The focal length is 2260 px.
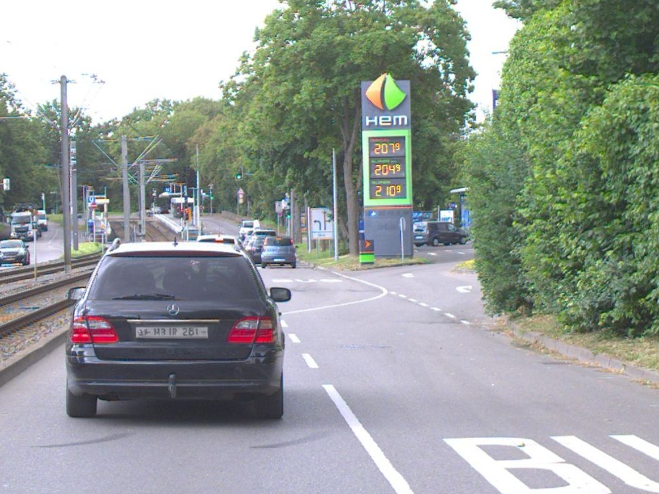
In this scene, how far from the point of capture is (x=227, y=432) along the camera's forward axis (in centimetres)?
1781

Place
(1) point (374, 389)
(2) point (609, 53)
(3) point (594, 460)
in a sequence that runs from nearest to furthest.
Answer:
(3) point (594, 460)
(1) point (374, 389)
(2) point (609, 53)

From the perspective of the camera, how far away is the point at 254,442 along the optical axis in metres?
16.8

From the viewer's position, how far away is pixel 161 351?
17071mm

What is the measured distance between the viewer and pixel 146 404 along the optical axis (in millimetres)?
17306

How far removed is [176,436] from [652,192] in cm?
1079

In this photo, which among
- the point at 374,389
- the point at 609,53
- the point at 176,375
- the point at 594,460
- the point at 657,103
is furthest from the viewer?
the point at 609,53

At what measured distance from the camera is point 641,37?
28.0 meters

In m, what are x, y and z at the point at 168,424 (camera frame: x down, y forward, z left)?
(1.45, 18.47, 1.32)

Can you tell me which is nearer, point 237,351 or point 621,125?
point 237,351

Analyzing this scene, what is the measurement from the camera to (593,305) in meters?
29.5

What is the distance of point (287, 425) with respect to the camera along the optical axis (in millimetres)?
18167

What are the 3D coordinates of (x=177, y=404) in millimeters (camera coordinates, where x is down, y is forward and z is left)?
(1199, 17264, 1168)

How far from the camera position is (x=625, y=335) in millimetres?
28488

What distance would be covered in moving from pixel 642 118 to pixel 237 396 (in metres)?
10.7

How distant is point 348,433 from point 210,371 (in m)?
1.30

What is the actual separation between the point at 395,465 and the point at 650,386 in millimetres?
8133

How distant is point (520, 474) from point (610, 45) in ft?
51.9

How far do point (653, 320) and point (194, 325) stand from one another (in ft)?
37.8

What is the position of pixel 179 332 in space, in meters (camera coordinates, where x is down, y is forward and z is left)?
(0.65, 17.16, 1.14)

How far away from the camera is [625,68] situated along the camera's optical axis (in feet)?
93.7

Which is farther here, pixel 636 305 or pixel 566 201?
pixel 566 201

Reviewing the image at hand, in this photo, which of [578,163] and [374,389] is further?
[578,163]
